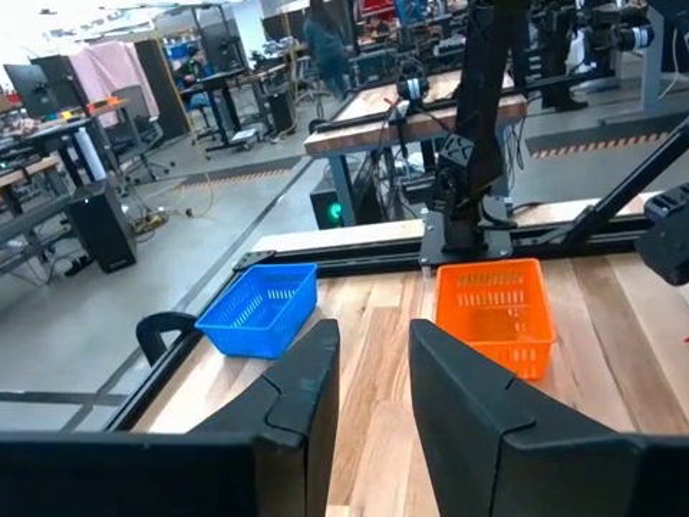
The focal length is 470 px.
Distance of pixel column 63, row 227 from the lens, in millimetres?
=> Around 3919 mm
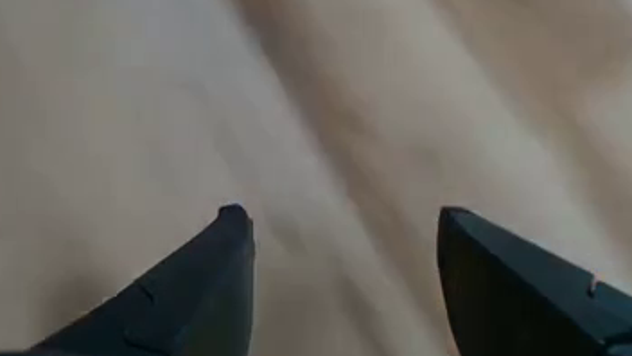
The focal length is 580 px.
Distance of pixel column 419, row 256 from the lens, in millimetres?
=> Around 131 mm
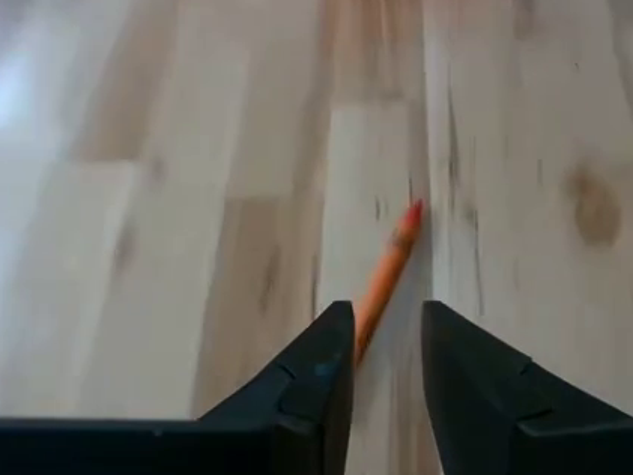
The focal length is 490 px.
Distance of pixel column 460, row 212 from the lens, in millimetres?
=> Around 195 mm
